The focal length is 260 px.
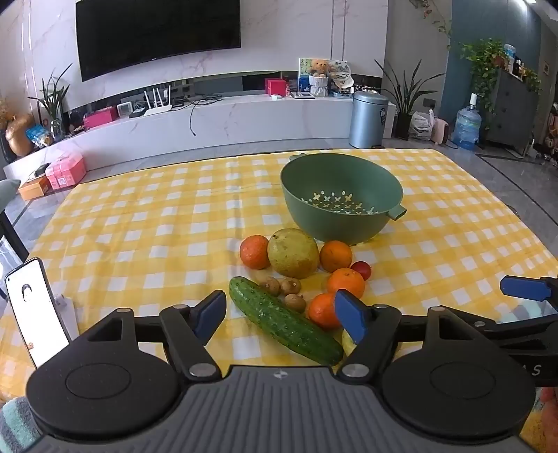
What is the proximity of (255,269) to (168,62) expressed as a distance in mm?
1867

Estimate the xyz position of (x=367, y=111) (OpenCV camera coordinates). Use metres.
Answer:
(0.587, -0.822, 1.555)

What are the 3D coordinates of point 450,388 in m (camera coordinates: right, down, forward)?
(0.043, 0.039, 0.046)

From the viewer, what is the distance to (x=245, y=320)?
29.9 centimetres

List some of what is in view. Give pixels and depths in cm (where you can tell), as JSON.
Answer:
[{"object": "yellow-green pear", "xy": [293, 252], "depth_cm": 31.4}, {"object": "cucumber", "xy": [284, 320], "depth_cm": 26.2}, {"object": "phone", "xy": [37, 310]}, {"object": "small red fruit", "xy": [362, 269], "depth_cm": 33.7}, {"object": "green colander bowl", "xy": [342, 198], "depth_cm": 49.8}]

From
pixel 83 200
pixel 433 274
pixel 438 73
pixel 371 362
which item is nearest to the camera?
pixel 371 362

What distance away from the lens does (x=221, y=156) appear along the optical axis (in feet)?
5.295

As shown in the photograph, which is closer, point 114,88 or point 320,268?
point 320,268

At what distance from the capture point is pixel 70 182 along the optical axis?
1.403 metres

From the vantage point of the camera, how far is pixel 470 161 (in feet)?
5.892

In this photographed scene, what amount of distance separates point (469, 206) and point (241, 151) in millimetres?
1448

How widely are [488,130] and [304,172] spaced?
2.873 metres

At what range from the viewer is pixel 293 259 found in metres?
0.313

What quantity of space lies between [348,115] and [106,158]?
6.045 feet

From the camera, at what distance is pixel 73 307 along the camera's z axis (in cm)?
28.1

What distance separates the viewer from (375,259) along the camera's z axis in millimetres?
375

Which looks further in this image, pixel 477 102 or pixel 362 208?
pixel 477 102

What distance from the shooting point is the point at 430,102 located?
2039mm
